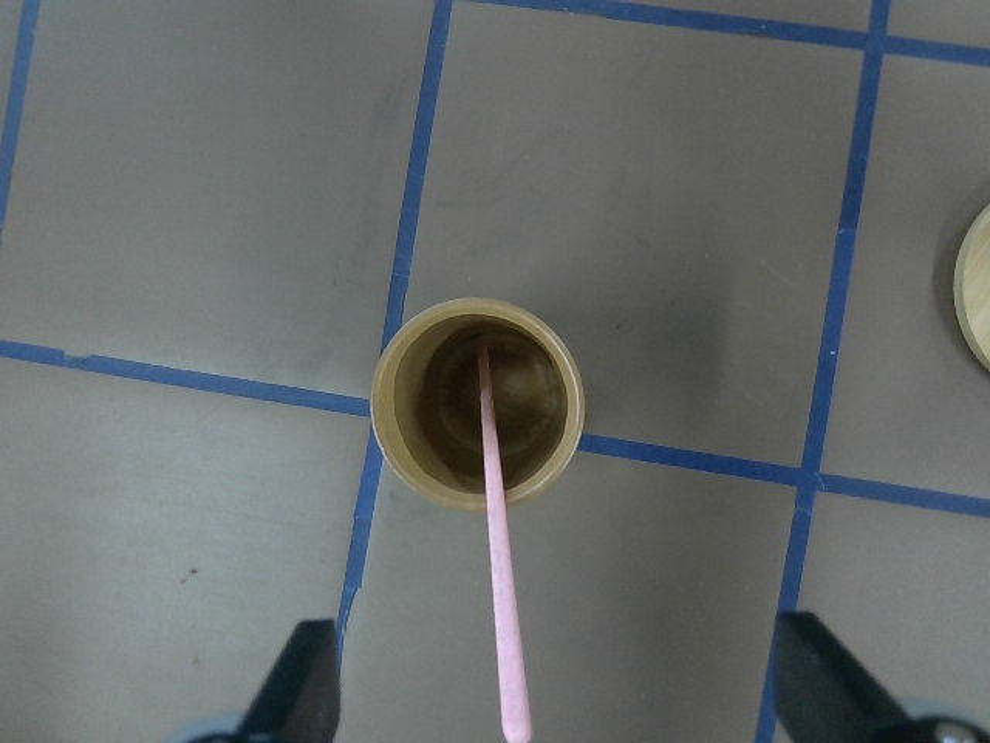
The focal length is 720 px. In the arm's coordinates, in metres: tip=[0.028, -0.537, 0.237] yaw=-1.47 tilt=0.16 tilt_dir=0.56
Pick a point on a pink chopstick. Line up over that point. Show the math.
Pink chopstick: pixel (514, 695)
Where the gripper would land: (553, 498)
Offset right in the picture ≈ -0.011 m
Offset up in the picture ≈ -0.030 m
Picture right, in the arm's axes = (cos(yaw), sin(yaw)) = (cos(-1.47), sin(-1.47)) = (0.101, -0.995)
Picture up, in the arm's axes = (-sin(yaw), cos(yaw)) = (0.995, 0.101)
Move = offset right × picture right + offset up × picture up = -0.011 × (0.101, -0.995) + (-0.030) × (0.995, 0.101) = (-0.031, 0.008) m
Goal = tip + move = (0.028, -0.537) + (-0.031, 0.008) = (-0.003, -0.529) m
Length of the move = √((-0.031)² + 0.008²) = 0.032 m
Lined up to begin with (within 0.02 m)? 0.032 ≥ 0.02, so no
